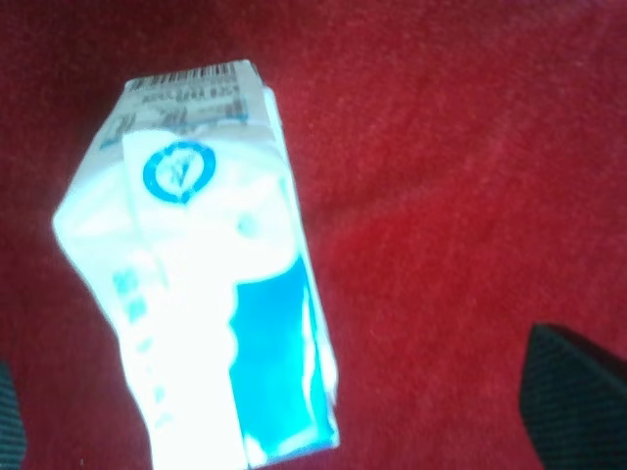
point (433, 217) z-depth	24.0 cm.
point (509, 142) depth from viewpoint	23.3 cm.
shallower of point (479, 437) and point (292, 144)	Point (292, 144).
point (407, 110) depth estimate	22.1 cm.
point (509, 142) to point (479, 437) dist	14.5 cm.
depth gap point (595, 236) vs point (265, 341)	13.7 cm.
point (433, 217) ↔ point (407, 110) distance	4.5 cm.
